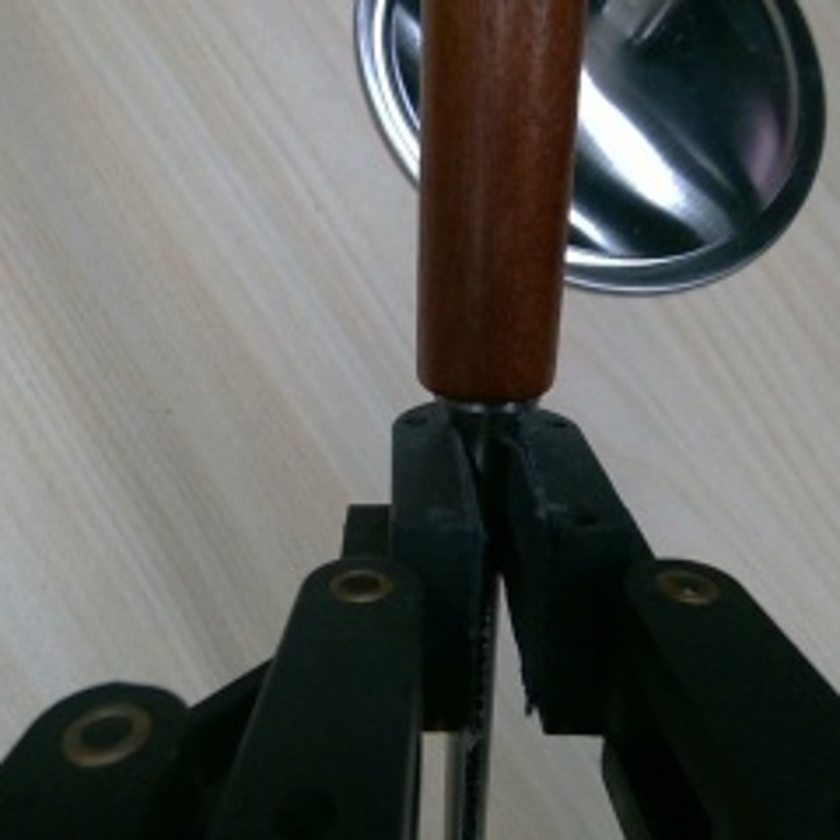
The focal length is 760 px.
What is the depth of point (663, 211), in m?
0.22
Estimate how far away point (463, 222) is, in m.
0.09
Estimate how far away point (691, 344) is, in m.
0.21
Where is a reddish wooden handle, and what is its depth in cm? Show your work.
Pixel: (498, 194)
Opposite edges: (422, 199), (569, 201)
Size in the image = √((569 − 422)² + (201 − 199)²) = 147 px
Actual size ≈ 1.6 cm
Depth = focal length × actual size / size in the image = 760 × 1.6 / 147 = 8.3 cm
